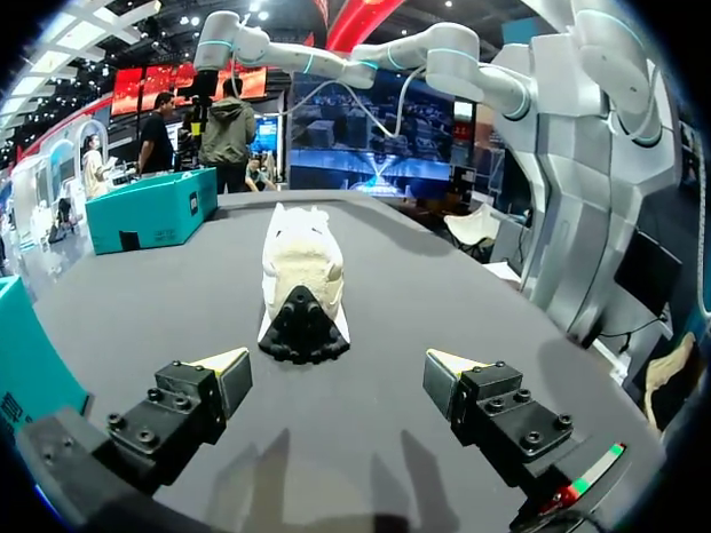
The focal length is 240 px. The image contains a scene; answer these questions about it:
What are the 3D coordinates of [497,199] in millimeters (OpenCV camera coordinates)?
(1368, -643, 1982)

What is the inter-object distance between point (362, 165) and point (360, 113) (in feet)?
1.866

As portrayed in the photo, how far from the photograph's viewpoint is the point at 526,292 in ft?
2.109

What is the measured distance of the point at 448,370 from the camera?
0.089 meters

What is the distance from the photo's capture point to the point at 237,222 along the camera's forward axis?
23.12 inches

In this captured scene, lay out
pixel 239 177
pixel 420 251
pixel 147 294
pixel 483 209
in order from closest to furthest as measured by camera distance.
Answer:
pixel 147 294 < pixel 420 251 < pixel 239 177 < pixel 483 209

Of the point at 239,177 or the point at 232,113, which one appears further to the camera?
the point at 239,177

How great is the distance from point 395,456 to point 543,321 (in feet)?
0.992

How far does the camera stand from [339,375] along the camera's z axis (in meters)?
0.205

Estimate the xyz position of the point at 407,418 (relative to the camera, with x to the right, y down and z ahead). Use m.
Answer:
(0.043, 0.123, 0.167)

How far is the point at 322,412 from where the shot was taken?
0.168 meters

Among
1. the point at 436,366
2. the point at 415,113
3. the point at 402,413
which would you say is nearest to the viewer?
the point at 436,366

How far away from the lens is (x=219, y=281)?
12.84 inches

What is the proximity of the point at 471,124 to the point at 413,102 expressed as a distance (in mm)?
3012

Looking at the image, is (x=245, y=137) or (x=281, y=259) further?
(x=245, y=137)

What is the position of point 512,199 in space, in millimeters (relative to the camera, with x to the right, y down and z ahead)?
(934, -397, 1183)

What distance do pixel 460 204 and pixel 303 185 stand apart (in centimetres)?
304.2

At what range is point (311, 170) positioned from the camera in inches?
90.83

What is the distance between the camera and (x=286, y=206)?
756 millimetres

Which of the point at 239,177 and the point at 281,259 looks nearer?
the point at 281,259

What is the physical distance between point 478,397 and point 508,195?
150.1cm

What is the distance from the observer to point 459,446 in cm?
13.8

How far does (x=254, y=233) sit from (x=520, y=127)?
29.53 inches
